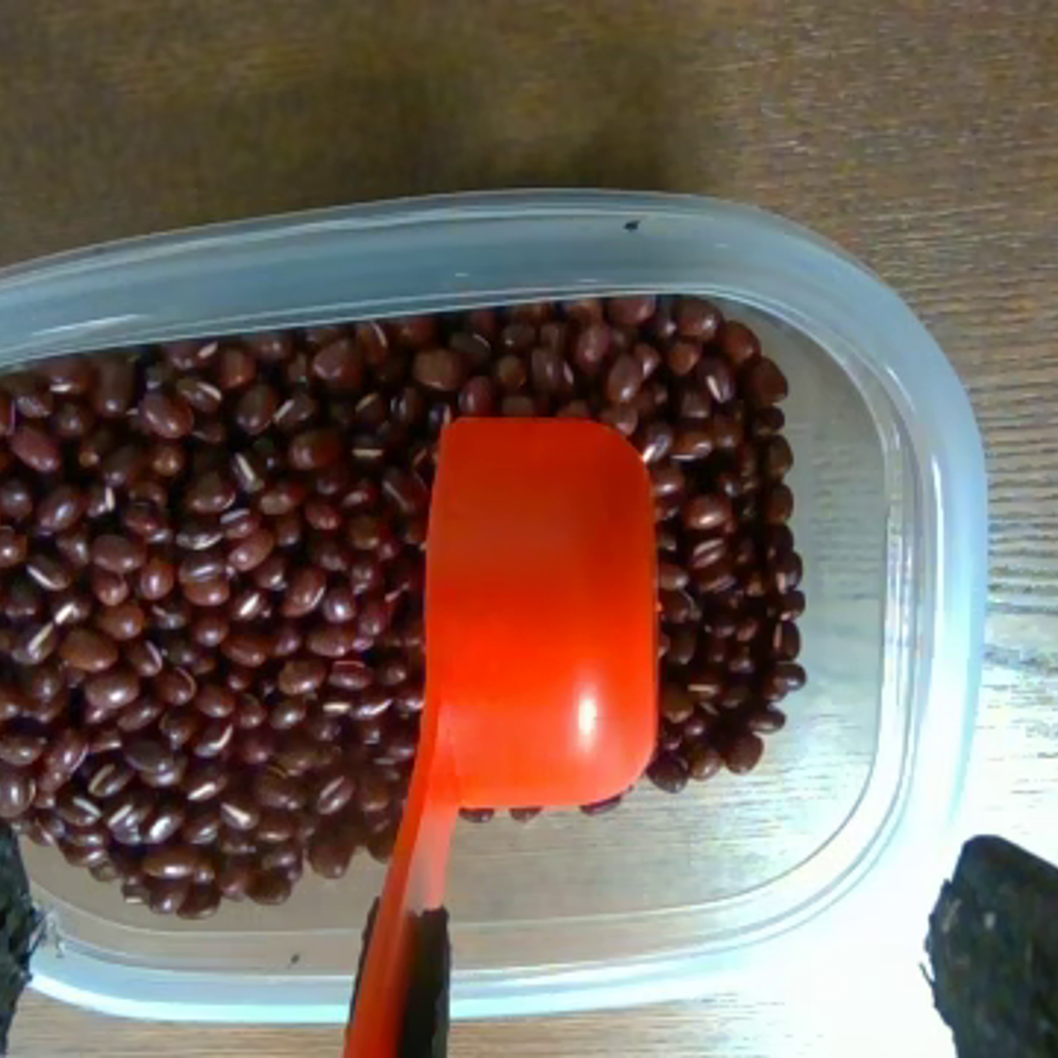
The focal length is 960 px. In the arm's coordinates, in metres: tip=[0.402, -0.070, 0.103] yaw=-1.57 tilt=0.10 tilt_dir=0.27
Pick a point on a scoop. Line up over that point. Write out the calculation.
Scoop: at (539, 724)
Where the gripper would land: (501, 711)
Error right in the image ≈ 0.005 m
Error up in the image ≈ -0.002 m
Image right, in the arm's axes = (cos(yaw), sin(yaw)) = (cos(-1.57), sin(-1.57)) = (0.001, -1.000)
Image up, in the arm's axes = (-sin(yaw), cos(yaw)) = (1.000, 0.001)
Move = error right × image right + error up × image up = 0.005 × (0.001, -1.000) + (-0.002) × (1.000, 0.001) = (-0.002, -0.005) m
Goal = tip + move = (0.402, -0.070) + (-0.002, -0.005) = (0.400, -0.075) m
Distance to move = √((-0.002)² + (-0.005)²) = 0.005 m
Lined up before the move (within 0.02 m)? 0.005 < 0.02, so yes
